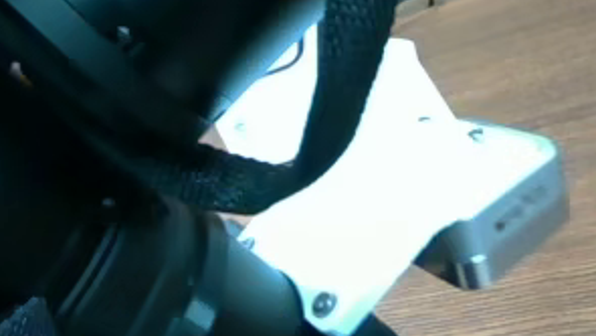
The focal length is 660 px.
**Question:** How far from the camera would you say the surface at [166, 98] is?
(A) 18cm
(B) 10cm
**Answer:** (B) 10cm

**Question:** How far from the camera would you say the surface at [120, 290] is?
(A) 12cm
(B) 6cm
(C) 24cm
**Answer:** (A) 12cm

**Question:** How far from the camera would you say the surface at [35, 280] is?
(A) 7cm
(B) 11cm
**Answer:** (B) 11cm

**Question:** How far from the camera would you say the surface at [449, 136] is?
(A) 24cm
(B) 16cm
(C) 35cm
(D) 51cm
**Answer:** (B) 16cm

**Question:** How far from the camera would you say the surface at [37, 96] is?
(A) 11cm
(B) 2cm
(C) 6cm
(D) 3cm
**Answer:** (A) 11cm

